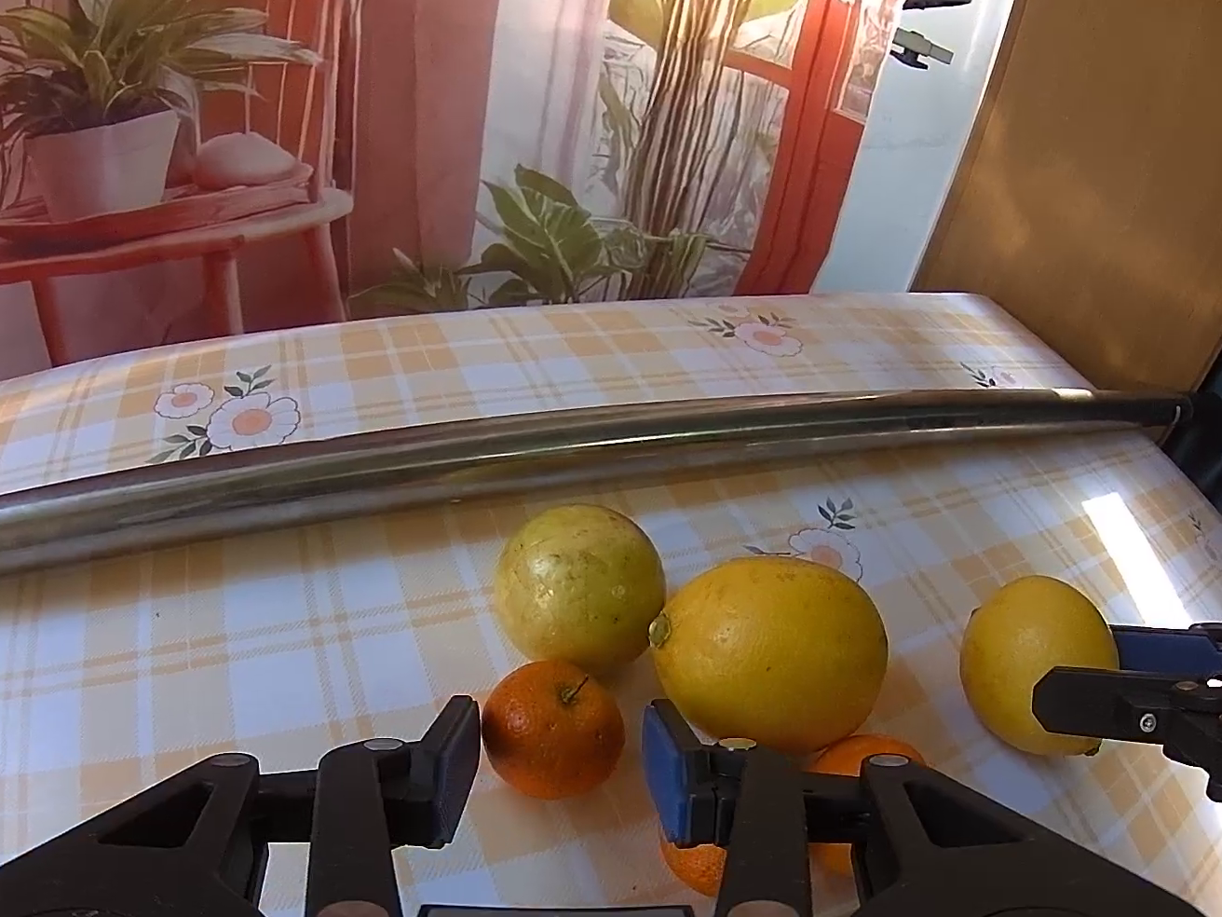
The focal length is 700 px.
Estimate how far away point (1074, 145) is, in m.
0.399
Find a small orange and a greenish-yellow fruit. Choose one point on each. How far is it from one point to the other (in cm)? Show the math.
Small orange: at (552, 730), depth ≈ 14.4 cm
Greenish-yellow fruit: at (578, 585), depth ≈ 17.8 cm
Difference across the image ≈ 3.0 cm
Depth difference = 17.8 − 14.4 = 3.4 cm
Straight-line distance = √(difference across the image² + depth difference²) = √(3.0² + 3.4²) = 4.5 cm
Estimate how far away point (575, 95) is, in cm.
50.7
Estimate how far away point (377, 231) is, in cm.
56.6
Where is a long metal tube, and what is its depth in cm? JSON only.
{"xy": [476, 464], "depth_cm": 22.6}
